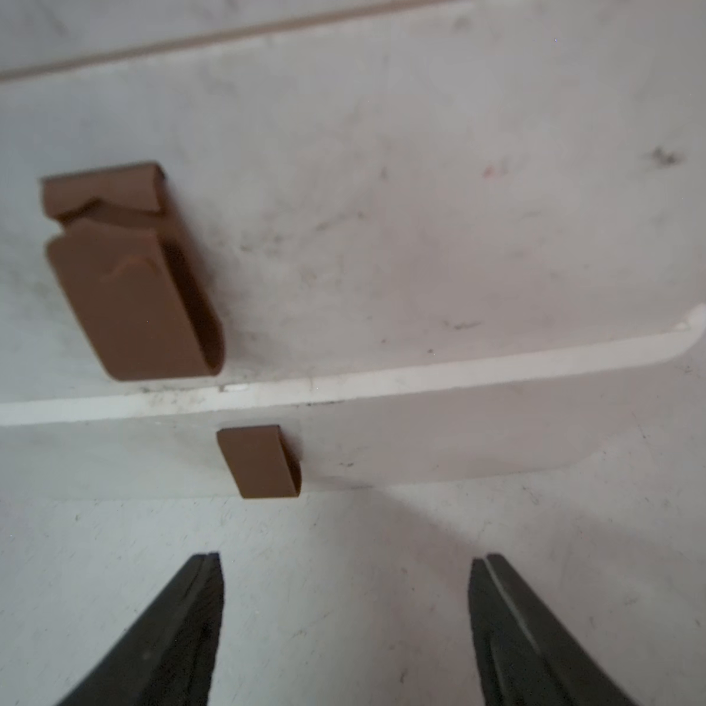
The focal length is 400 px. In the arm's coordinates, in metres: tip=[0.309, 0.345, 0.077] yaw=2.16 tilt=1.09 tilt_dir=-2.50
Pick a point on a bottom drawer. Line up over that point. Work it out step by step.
Bottom drawer: at (479, 428)
Going straight down, the gripper lands at: (375, 606)
Gap right in the picture ~ 0.037 m
Gap up in the picture ~ 0.040 m
Picture right, in the arm's axes = (cos(yaw), sin(yaw)) = (cos(2.16), sin(2.16)) = (-0.556, 0.831)
Picture up, in the arm's axes = (-sin(yaw), cos(yaw)) = (-0.831, -0.556)
Move = gap right * picture right + gap up * picture up = 0.037 * (-0.556, 0.831) + 0.040 * (-0.831, -0.556) = (-0.054, 0.009) m
New position = tip + move = (0.309, 0.345) + (-0.054, 0.009) = (0.255, 0.354) m
Distance to move = sqrt((-0.054)**2 + 0.009**2) = 0.055 m
Already lined up (within 0.02 m)? 0.055 >= 0.02, so no
